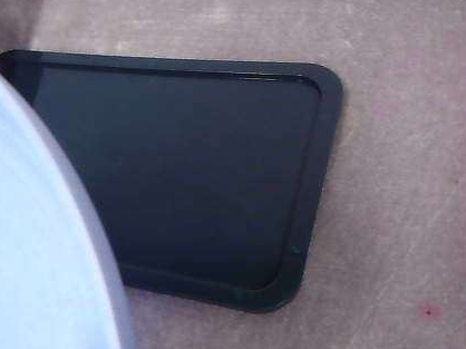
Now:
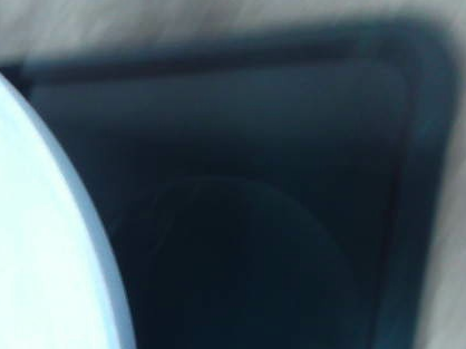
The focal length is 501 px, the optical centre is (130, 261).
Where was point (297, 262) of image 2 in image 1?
[248, 186]
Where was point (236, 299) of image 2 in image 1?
[207, 207]
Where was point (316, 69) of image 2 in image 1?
[269, 85]
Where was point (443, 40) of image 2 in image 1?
[338, 79]
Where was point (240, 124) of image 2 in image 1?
[220, 108]
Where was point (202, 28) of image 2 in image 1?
[201, 55]
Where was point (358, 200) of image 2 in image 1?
[287, 154]
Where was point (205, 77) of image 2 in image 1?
[201, 80]
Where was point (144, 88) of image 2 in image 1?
[157, 81]
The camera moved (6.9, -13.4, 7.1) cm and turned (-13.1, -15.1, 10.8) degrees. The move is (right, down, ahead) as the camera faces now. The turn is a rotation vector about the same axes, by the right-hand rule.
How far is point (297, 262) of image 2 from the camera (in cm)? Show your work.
Match in image 1: (248, 186)
Lens distortion: small
Corrected for the turn = (248, 186) rotated by (13.1, 15.1, -10.8) degrees = (383, 8)
Shift in y = 8 - 262 = -254 px
Pixels from centre = 8 - 261 = -253 px
Depth = (focal length · move down - pixels from centre · move ahead) / shift = (501 · (-13.4) - (-253) · 7.1) / (-254) = (-6713.4 - (-1796.3)) / (-254) = -4917.1 / (-254) = 19.4 cm
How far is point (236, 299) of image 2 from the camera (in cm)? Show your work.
Match in image 1: (207, 207)
Lens distortion: small
Corrected for the turn = (207, 207) rotated by (13.1, 15.1, -10.8) degrees = (335, 47)
Shift in y = 47 - 299 = -252 px
Pixels from centre = 47 - 261 = -214 px
Depth = (focal length · move down - pixels from centre · move ahead) / shift = (501 · (-13.4) - (-214) · 7.1) / (-252) = (-6713.4 - (-1519.4)) / (-252) = -5194 / (-252) = 20.6 cm
